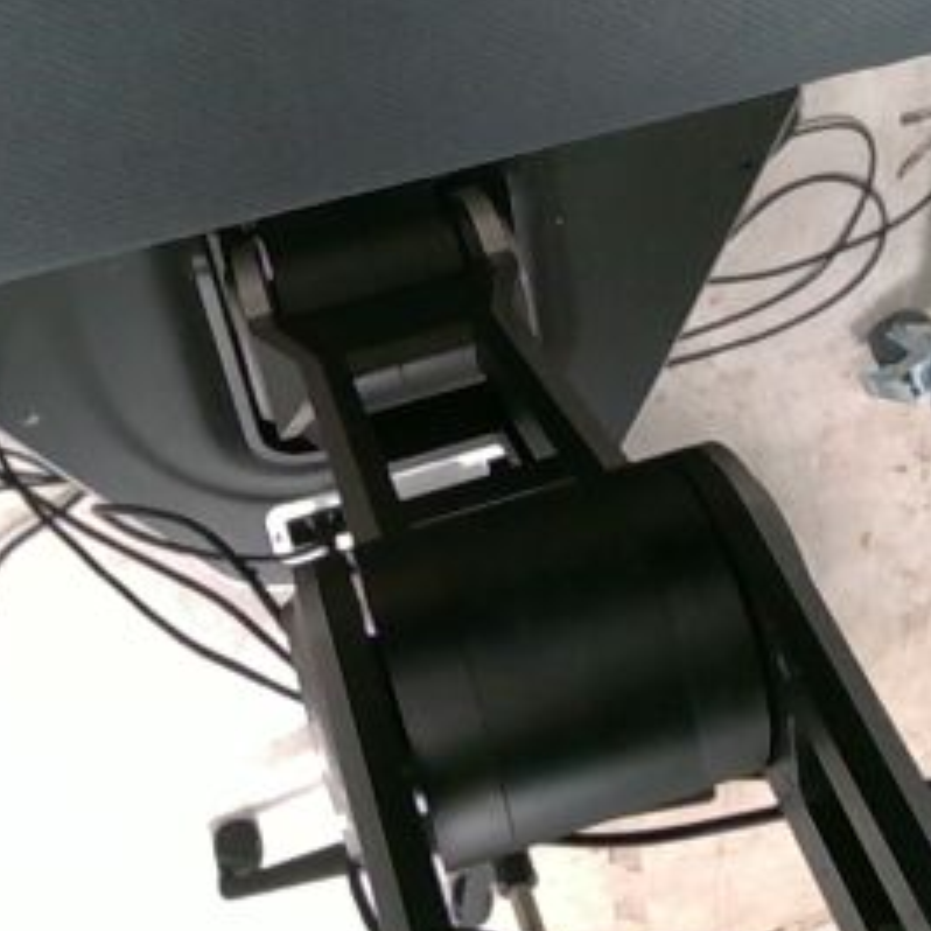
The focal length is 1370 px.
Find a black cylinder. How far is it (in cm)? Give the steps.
Position in the image: (572, 652)
Opposite edges: (401, 711), (742, 605)
Span in pixels = sqrt((742 - 401)^2 + (711 - 605)^2) = 357 px
True span ≈ 11.8 cm
Distance from the camera = focal length * true span / span in pixels = 1370 * 11.8 / 357 = 45.3 cm
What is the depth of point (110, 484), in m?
0.877
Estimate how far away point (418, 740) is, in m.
0.439
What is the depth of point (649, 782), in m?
0.465
